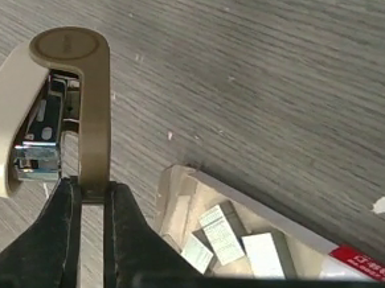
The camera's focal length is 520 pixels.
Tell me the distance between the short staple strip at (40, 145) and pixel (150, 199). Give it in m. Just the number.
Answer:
0.091
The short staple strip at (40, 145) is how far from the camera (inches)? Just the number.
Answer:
5.2
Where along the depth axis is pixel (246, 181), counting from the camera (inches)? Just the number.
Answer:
7.3
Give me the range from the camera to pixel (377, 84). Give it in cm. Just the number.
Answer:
15.1
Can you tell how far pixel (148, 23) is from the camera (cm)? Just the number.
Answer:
20.2
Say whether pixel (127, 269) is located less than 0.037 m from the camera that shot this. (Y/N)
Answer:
N
